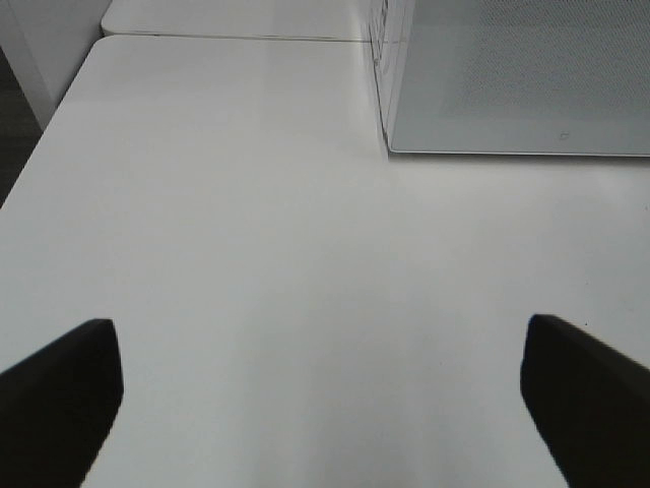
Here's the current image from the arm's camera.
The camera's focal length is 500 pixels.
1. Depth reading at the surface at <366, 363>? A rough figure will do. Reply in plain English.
The scene depth at the surface at <366, 363> is 37 centimetres.
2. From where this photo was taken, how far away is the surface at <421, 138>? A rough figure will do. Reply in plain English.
From the lens, the surface at <421, 138> is about 50 centimetres away.
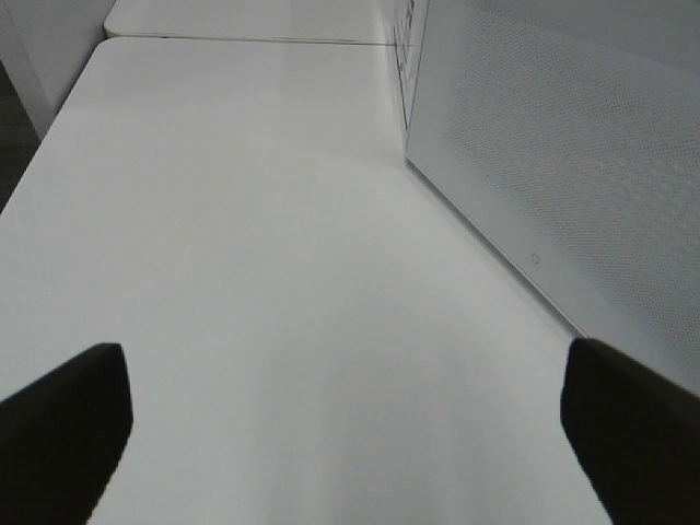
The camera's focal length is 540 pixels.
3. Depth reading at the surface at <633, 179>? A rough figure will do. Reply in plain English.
The scene depth at the surface at <633, 179> is 31 centimetres.
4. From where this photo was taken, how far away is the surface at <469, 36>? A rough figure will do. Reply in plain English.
From the lens, the surface at <469, 36> is about 39 centimetres away.
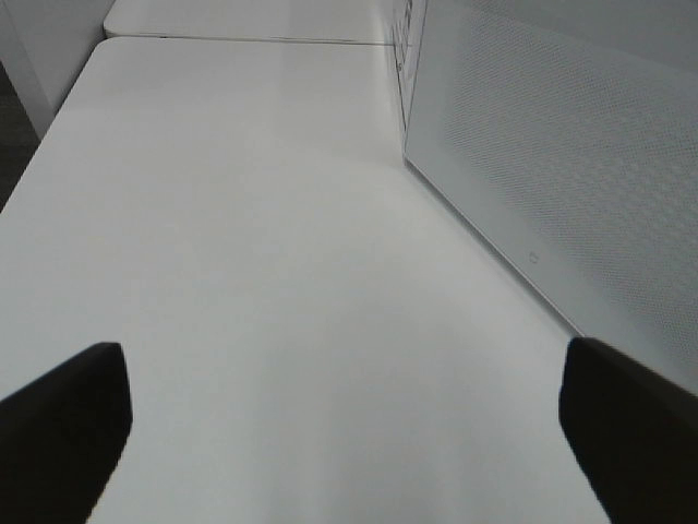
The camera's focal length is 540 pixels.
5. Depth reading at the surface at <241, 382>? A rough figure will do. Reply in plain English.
The scene depth at the surface at <241, 382> is 37 centimetres.
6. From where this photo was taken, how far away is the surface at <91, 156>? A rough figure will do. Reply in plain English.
From the lens, the surface at <91, 156> is about 53 centimetres away.
